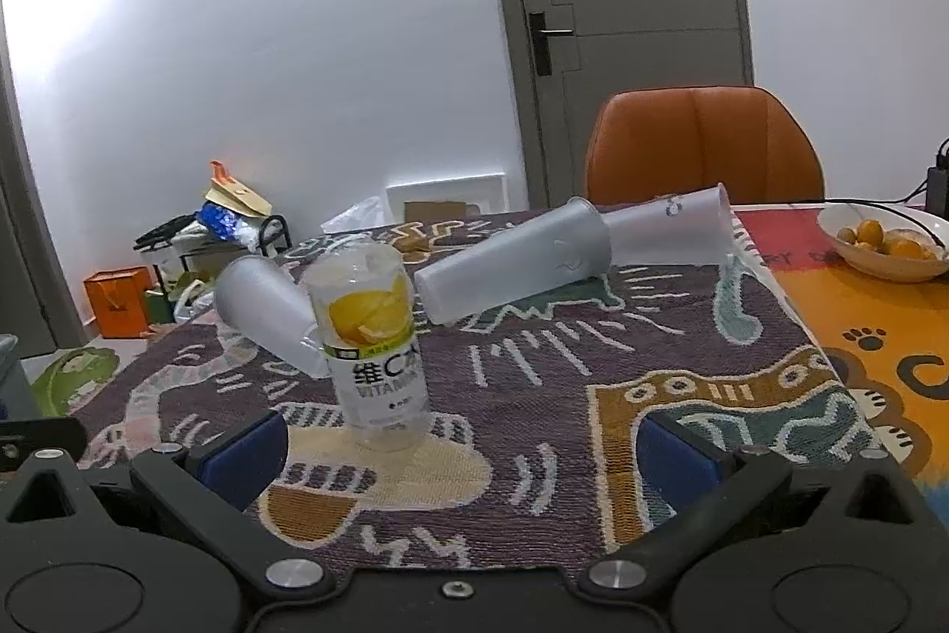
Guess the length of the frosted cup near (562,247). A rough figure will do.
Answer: 191 millimetres.
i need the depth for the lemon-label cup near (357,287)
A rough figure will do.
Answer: 312 millimetres.
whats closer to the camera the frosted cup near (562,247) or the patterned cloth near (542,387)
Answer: The patterned cloth.
